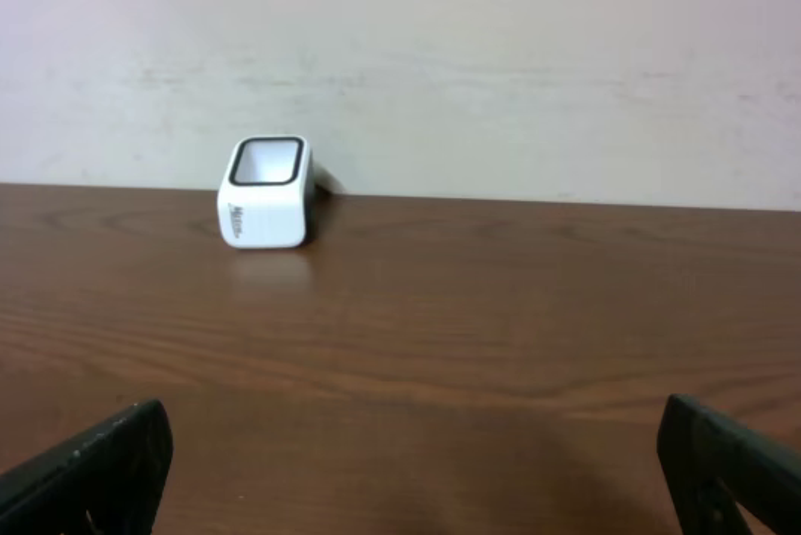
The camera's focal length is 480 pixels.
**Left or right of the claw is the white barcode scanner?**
Left.

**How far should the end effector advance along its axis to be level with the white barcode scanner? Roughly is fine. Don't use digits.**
Fifteen inches.

